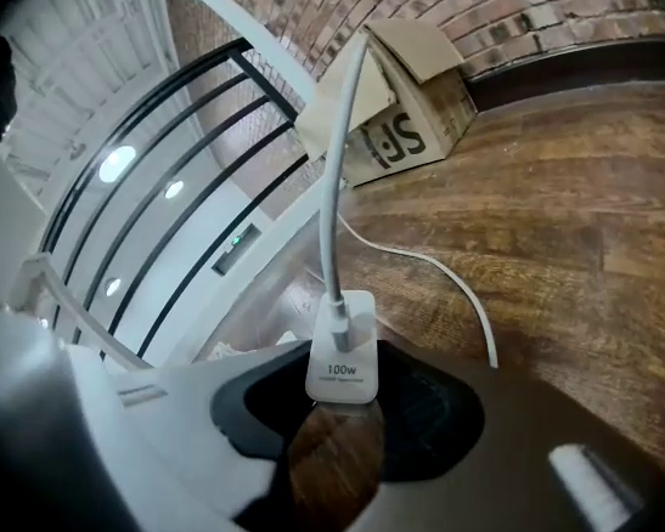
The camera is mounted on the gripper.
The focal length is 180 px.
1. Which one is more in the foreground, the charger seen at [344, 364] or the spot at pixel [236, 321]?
The charger seen at [344, 364] is closest.
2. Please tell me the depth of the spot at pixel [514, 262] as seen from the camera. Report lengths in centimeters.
The camera is 10.8cm from the spot at pixel [514, 262].
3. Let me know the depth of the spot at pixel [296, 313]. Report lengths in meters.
I'd estimate 0.313m.
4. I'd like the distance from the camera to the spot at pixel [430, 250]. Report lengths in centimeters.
It's about 18.7cm away.
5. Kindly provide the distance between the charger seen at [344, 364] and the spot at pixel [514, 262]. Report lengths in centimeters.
Approximately 15.3cm.
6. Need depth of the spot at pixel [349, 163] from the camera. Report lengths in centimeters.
The depth is 52.2cm.
